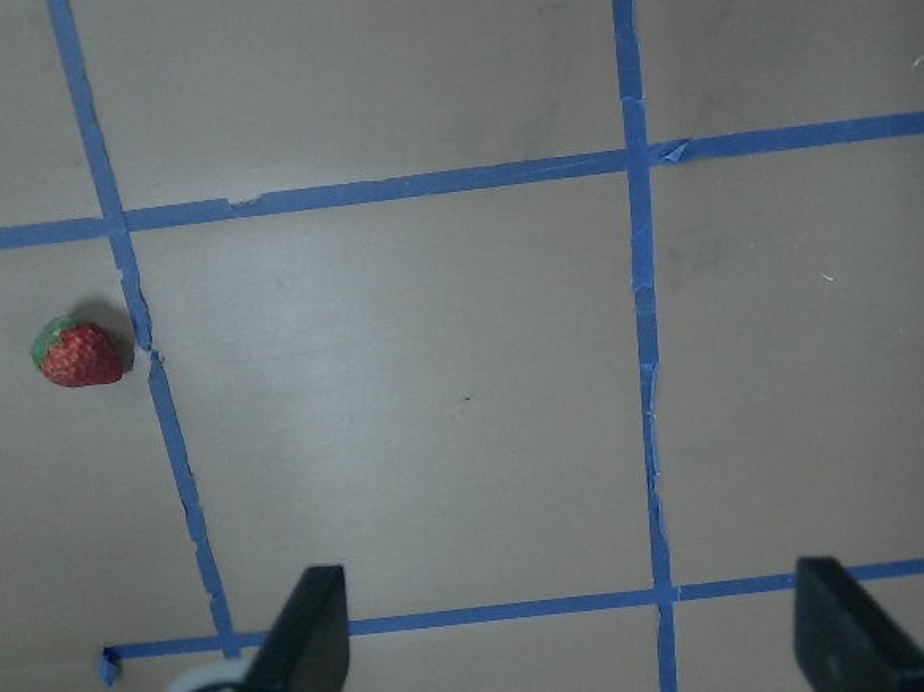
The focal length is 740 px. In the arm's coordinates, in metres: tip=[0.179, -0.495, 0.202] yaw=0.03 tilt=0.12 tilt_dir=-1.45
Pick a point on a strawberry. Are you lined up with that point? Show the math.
Strawberry: at (75, 354)
Going straight down, the gripper lands at: (533, 339)
Offset right in the picture ≈ -0.206 m
Offset up in the picture ≈ 0.006 m (measured parallel to the ground, though from here the point appears below the landing spot)
Picture right, in the arm's axes = (cos(yaw), sin(yaw)) = (cos(0.03), sin(0.03)) = (1.000, 0.030)
Picture up, in the arm's axes = (-sin(yaw), cos(yaw)) = (-0.030, 1.000)
Move = offset right * picture right + offset up * picture up = -0.206 * (1.000, 0.030) + 0.006 * (-0.030, 1.000) = (-0.206, 0.000) m
Goal = tip + move = (0.179, -0.495) + (-0.206, 0.000) = (-0.027, -0.495) m
Length of the move = sqrt((-0.206)^2 + 0.000^2) = 0.206 m
Lined up (within 0.02 m)? 0.206 >= 0.02, so no
